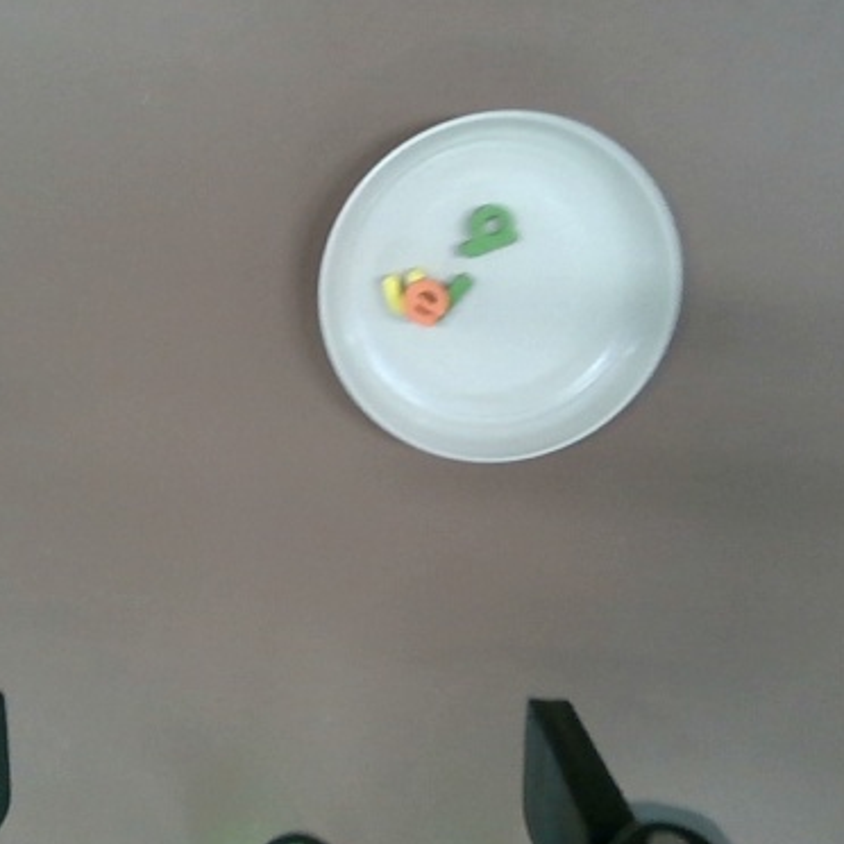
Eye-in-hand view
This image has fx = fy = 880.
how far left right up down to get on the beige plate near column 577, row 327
157 millimeters to the right and 60 millimeters up.
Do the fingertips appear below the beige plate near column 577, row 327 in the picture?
Yes.
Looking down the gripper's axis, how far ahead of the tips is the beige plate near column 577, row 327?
Approx. 355 millimeters.
